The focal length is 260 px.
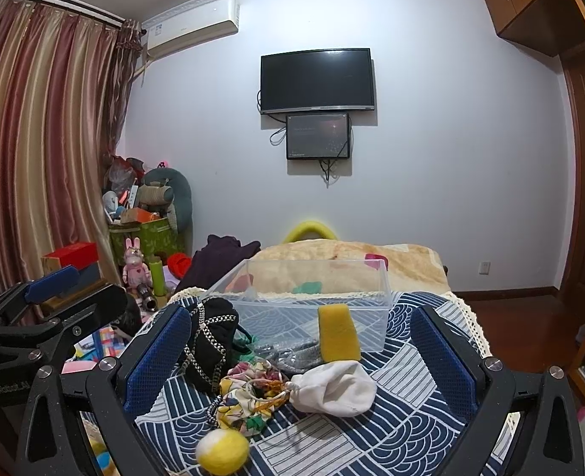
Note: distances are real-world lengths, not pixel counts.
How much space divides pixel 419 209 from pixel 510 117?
1.02 m

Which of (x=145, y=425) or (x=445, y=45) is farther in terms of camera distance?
(x=445, y=45)

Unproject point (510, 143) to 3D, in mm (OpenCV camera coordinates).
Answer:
(1521, -658, 1270)

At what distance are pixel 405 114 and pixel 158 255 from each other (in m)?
1.72

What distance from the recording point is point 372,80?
136.4 centimetres

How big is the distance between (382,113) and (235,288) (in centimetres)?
150.2

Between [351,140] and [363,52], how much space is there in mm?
608

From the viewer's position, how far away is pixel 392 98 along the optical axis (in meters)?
1.42

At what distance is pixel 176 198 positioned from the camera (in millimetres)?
1751

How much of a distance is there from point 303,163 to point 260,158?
0.972 feet

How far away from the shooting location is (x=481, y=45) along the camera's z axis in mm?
1127

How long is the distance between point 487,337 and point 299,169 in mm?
1620

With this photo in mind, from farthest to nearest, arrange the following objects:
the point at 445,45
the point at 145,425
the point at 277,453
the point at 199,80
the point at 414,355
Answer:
the point at 199,80 > the point at 445,45 > the point at 414,355 > the point at 145,425 > the point at 277,453

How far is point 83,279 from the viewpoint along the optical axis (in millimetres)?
888

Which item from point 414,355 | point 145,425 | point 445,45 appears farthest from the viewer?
point 445,45

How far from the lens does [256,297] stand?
49.9 cm

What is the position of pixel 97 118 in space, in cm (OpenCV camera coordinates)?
(-156.1, -94.4, 150.5)

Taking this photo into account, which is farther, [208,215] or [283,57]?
[208,215]

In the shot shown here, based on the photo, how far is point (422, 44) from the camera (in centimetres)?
125.8

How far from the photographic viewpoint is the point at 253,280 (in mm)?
504

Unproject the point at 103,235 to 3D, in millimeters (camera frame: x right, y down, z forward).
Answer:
(-1353, -18, 1520)

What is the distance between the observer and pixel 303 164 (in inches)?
65.28

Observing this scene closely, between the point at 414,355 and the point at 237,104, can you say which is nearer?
the point at 414,355
